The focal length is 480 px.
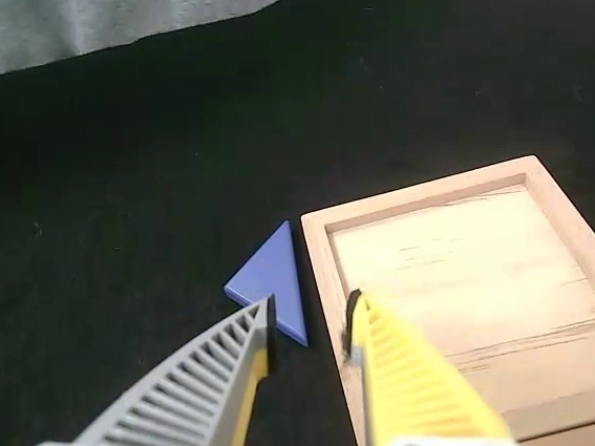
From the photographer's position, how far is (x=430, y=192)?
23.4cm

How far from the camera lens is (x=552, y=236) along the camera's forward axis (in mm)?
213

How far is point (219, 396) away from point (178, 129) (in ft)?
0.78

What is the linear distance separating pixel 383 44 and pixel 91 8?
0.23 meters

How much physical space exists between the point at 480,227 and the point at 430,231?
2.2 centimetres

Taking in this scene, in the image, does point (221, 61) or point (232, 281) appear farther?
point (221, 61)

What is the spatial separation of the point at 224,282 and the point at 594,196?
178mm

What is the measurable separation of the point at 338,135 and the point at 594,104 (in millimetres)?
138

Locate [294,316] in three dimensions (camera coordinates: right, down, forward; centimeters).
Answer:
(-0.1, 4.0, 20.2)

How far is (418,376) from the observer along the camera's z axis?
0.10 m

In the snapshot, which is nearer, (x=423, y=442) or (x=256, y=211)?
(x=423, y=442)

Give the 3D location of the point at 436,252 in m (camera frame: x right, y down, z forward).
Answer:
(0.063, 0.013, 0.218)

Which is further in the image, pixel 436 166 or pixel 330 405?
pixel 436 166

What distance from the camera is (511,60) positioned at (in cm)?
29.2

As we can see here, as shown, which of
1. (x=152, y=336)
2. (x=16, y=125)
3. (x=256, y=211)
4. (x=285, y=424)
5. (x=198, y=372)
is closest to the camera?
(x=198, y=372)

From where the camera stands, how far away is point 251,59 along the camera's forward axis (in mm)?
338

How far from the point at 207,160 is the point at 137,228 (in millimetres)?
57

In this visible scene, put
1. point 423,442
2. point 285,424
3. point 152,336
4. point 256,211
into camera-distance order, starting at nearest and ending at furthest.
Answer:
point 423,442 → point 285,424 → point 152,336 → point 256,211

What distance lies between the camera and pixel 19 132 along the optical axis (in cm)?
32.9

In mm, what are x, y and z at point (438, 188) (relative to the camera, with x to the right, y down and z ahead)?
(69, -17, 234)

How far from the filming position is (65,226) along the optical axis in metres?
0.27

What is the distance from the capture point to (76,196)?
0.913 feet

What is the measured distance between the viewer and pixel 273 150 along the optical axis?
276mm
